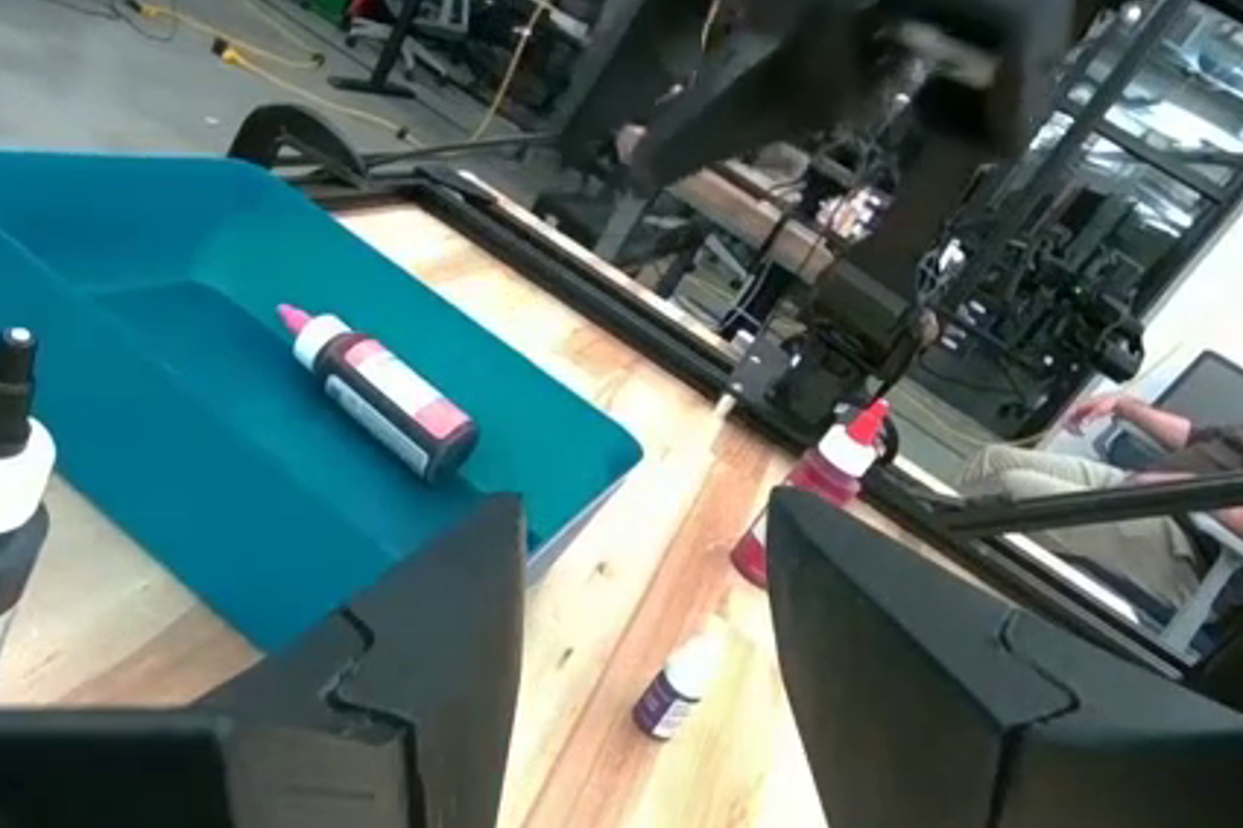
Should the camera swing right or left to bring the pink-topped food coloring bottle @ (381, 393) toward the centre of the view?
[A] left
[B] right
A
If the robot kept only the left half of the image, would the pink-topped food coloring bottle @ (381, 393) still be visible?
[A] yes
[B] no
A
